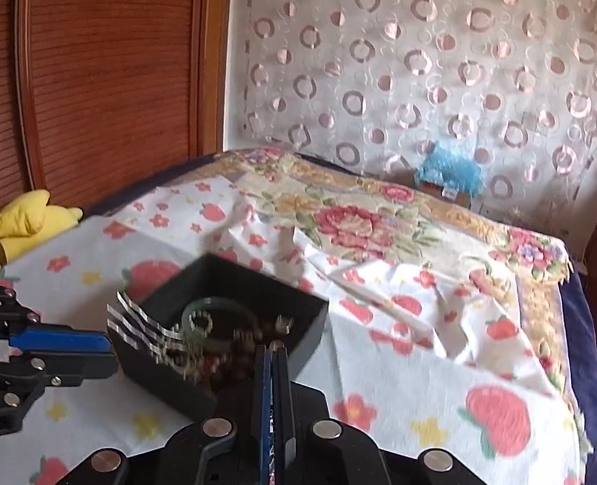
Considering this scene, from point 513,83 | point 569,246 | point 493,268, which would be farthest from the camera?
point 569,246

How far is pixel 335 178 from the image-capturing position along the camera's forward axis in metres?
1.399

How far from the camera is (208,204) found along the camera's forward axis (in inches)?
41.04

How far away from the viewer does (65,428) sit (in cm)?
20.0

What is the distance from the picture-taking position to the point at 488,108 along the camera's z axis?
5.360 ft

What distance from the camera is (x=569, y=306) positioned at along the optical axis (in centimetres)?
84.7

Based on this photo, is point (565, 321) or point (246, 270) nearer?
point (246, 270)

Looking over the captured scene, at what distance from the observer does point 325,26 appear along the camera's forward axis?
178.7cm

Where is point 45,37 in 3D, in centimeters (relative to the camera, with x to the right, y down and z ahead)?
(-63.2, -55.4, 62.2)

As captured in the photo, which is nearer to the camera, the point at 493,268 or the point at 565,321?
the point at 565,321

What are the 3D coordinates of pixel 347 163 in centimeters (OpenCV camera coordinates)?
(30.0, -48.4, 213.0)

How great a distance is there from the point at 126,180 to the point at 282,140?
1321 millimetres

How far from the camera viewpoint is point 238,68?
2114 mm

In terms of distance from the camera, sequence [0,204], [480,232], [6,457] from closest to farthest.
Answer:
[6,457]
[0,204]
[480,232]

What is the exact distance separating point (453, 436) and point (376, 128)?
1932mm

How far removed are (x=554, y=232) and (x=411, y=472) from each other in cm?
218.3

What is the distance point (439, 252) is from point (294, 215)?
0.469 metres

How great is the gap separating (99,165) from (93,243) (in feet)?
2.277

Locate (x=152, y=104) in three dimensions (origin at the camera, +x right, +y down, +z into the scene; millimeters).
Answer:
(-494, -490, 1088)

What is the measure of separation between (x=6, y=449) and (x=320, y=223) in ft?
3.276

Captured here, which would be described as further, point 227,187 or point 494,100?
point 494,100

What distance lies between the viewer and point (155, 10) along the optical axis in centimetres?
92.4

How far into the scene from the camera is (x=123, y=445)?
7.95 inches
